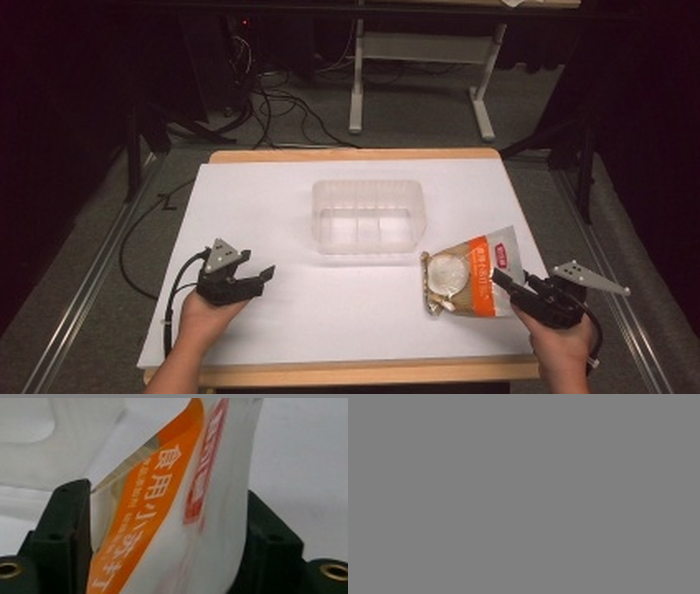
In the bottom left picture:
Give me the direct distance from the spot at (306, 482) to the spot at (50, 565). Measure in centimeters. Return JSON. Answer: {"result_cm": 21.2}
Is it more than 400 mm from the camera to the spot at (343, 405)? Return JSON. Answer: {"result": false}
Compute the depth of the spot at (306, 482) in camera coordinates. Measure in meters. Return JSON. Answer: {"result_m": 0.253}
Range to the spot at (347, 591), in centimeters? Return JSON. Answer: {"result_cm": 6.9}
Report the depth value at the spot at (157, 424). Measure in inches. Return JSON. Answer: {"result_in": 12.9}
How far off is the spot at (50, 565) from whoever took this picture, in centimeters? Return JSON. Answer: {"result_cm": 7.2}
